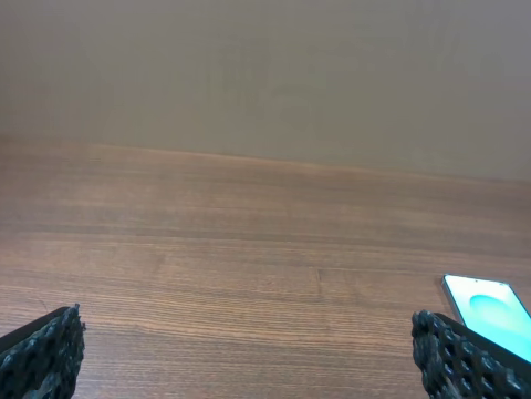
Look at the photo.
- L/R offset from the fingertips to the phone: right: 23cm
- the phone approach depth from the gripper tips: 19cm
